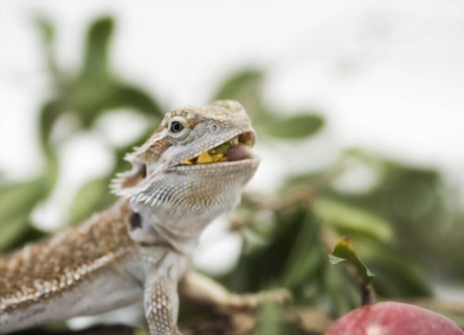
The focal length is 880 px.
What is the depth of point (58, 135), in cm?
43.5
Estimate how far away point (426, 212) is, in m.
0.475
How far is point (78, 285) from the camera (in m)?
0.284
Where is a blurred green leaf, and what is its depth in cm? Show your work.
Location: (351, 218)
Edges: (312, 204), (392, 233)
Apparent size = √((392 - 312)² + (233 - 204)²) = 85 px
Real size ≈ 3.5 cm
Depth = focal length · real size / apparent size = 880 · 3.5 / 85 = 36.2 cm
